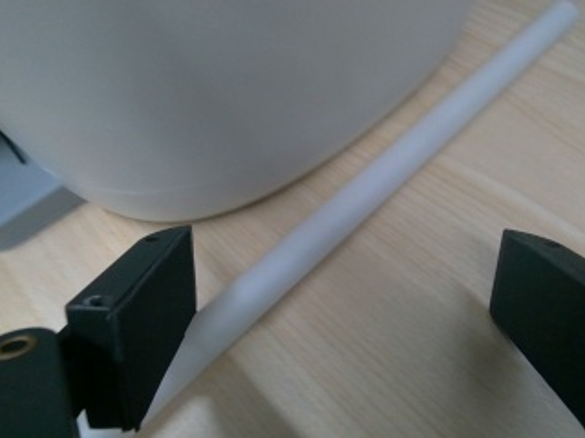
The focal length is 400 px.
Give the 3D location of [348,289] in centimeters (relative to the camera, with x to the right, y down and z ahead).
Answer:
(1.5, 1.9, 10.9)

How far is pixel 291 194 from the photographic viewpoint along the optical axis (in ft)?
0.416

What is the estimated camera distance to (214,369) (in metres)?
0.101

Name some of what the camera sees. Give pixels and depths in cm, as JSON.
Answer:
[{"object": "tube", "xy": [392, 172], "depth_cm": 12.2}, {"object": "bin wall", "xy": [192, 90], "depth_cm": 8.3}]

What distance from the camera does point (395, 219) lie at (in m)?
0.119

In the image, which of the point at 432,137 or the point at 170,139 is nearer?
the point at 170,139

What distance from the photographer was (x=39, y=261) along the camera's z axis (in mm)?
122

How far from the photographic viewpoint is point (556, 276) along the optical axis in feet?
0.225

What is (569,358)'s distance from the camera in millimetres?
66

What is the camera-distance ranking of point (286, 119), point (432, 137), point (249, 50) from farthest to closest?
point (432, 137) > point (286, 119) > point (249, 50)

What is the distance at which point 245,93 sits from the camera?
9.0 centimetres

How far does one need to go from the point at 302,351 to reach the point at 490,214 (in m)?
0.069

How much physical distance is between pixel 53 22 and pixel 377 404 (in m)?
0.100

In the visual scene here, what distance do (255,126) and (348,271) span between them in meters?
0.047

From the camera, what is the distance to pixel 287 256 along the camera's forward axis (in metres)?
0.110

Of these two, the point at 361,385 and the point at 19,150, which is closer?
the point at 361,385

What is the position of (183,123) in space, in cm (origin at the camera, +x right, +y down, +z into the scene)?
(-2.4, -2.1, 8.8)
